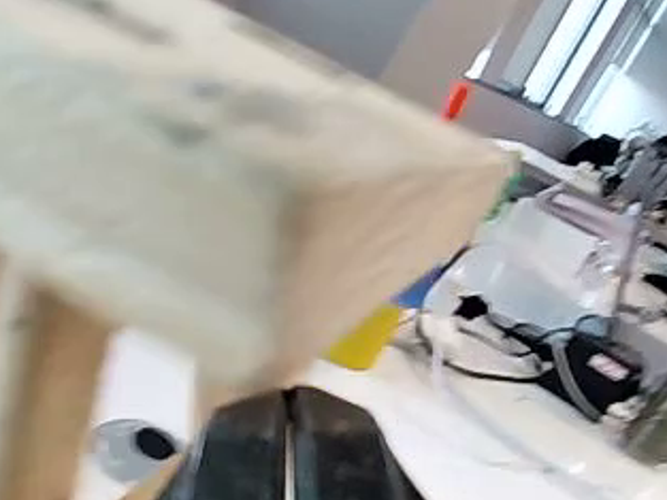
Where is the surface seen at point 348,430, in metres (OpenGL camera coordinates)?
(0.002, -0.023, -0.079)

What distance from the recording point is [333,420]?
82 mm

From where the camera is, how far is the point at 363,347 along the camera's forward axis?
21.49 inches

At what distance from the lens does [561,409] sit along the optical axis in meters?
0.680

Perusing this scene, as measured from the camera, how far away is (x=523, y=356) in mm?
758

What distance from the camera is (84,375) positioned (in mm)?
94

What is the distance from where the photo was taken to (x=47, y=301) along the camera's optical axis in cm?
8.8

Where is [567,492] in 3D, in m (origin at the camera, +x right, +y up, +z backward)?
(0.193, -0.199, -0.523)

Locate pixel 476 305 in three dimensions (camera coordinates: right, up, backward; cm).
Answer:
(16.5, -6.6, -76.9)

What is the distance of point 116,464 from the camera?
0.319m

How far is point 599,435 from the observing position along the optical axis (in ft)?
2.169

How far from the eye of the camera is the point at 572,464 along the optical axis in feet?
1.870

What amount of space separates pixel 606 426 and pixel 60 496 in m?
0.682

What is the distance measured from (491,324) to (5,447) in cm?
76.4

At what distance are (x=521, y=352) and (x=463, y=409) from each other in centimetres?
21.0
